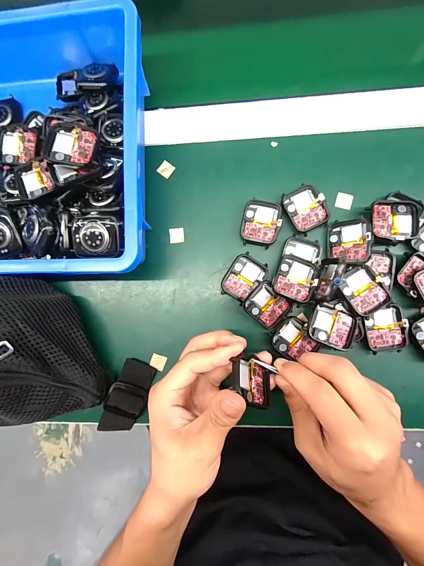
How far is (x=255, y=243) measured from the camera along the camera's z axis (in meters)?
0.259

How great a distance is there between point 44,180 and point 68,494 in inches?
46.75

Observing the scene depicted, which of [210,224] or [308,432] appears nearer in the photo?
[308,432]

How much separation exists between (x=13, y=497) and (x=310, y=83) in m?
1.904

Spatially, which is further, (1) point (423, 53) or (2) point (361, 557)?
(1) point (423, 53)

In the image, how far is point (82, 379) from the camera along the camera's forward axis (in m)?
0.230

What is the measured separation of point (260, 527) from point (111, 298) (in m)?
0.326

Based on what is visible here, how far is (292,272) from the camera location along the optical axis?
9.56 inches

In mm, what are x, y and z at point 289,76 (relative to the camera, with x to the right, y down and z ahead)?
(289, -770, 942)

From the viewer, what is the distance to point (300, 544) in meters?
0.293

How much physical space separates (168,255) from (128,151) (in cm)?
10.3

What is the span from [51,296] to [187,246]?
148 mm

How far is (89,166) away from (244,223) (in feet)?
0.494

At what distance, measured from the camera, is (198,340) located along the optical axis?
0.228 m

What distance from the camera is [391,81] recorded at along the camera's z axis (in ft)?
2.457

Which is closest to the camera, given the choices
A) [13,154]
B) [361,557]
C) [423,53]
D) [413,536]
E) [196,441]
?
[196,441]

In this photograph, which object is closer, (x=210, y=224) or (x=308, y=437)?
(x=308, y=437)

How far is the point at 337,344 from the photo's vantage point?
0.763 ft

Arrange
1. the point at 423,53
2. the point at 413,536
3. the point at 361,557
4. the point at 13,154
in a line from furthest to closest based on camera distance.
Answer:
the point at 423,53, the point at 361,557, the point at 13,154, the point at 413,536

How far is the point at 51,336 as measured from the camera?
8.85 inches

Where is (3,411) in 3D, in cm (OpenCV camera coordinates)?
(-17.5, 10.8, 21.2)

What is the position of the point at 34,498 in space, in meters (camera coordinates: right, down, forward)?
(-0.671, 0.815, 0.952)

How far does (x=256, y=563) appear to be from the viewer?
28.5 cm
